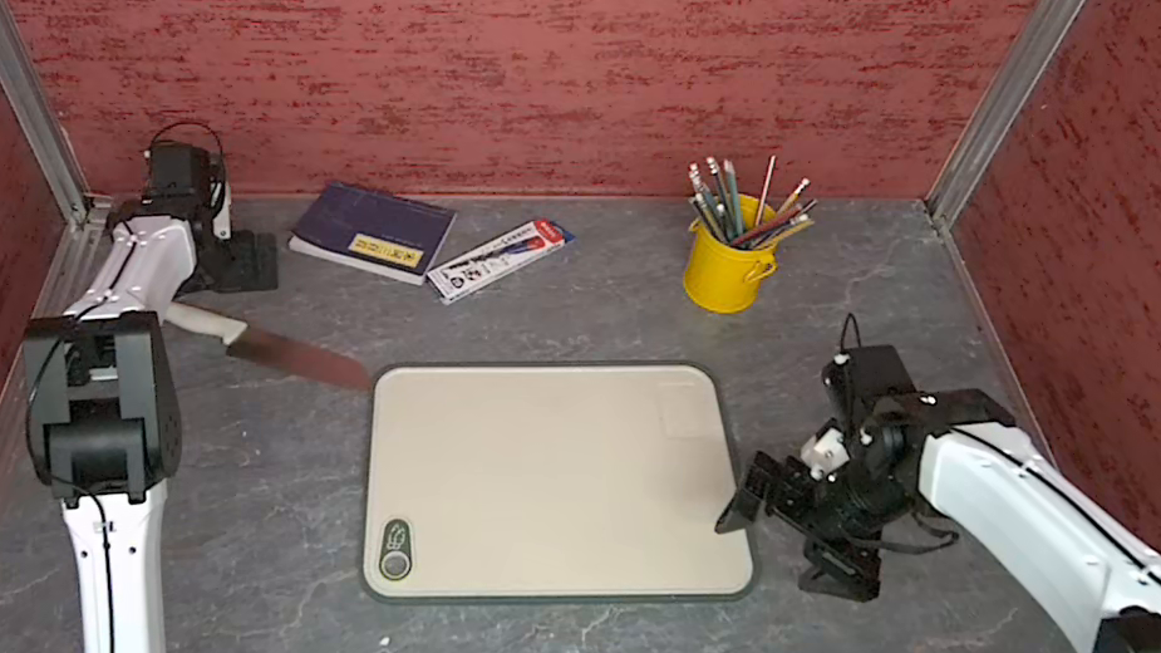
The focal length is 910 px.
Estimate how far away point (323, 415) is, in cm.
102.6
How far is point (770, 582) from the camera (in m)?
0.901
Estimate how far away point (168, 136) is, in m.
1.196
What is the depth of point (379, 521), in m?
0.931
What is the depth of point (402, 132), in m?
1.186
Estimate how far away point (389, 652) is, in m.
0.860
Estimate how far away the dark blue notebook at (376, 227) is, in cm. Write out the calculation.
Real size ≈ 18.9 cm
Opposite edges: (310, 204), (441, 250)
Apparent size = √((441 − 310)² + (250 − 204)²) = 139 px
Distance from the camera = focal length × real size / apparent size = 910 × 18.9 / 139 = 123.7 cm
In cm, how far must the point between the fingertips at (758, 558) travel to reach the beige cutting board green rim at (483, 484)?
28.2
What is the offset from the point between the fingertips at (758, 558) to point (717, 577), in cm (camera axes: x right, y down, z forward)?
-2.6, 3.3, 4.9
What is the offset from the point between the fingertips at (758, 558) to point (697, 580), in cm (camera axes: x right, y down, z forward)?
-4.4, 3.8, 5.2
